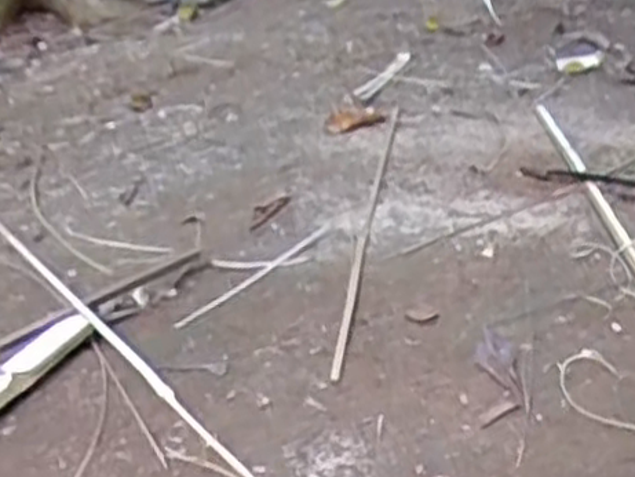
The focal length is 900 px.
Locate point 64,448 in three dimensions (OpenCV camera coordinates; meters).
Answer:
(-0.282, 0.234, 1.023)

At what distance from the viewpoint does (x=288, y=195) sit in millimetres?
1582

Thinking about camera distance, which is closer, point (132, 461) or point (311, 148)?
point (132, 461)

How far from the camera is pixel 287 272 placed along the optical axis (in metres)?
1.339

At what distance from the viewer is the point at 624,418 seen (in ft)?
3.144

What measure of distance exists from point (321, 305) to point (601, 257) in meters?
0.395

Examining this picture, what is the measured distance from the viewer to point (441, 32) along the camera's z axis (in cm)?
234.8

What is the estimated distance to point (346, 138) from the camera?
5.905 feet

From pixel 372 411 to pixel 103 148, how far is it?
3.968 feet

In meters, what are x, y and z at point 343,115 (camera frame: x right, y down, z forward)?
(0.055, -0.260, 1.905)

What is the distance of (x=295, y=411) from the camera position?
3.424 ft

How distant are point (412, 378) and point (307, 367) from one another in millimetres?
134

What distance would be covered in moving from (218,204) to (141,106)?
79.2cm

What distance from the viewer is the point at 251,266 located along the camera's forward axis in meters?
1.355

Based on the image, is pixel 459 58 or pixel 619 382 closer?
pixel 619 382

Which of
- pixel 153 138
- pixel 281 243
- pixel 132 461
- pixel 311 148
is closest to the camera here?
pixel 132 461

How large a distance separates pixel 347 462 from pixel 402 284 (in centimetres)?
36.7

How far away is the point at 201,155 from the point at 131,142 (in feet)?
0.923

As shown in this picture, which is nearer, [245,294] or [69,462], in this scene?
[69,462]

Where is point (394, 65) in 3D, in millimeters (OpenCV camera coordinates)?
(182, -409, 2131)

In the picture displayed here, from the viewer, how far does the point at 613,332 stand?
3.586 feet

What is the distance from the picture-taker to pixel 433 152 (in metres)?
1.644

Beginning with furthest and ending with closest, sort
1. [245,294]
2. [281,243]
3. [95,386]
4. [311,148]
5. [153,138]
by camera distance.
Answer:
1. [153,138]
2. [311,148]
3. [281,243]
4. [245,294]
5. [95,386]
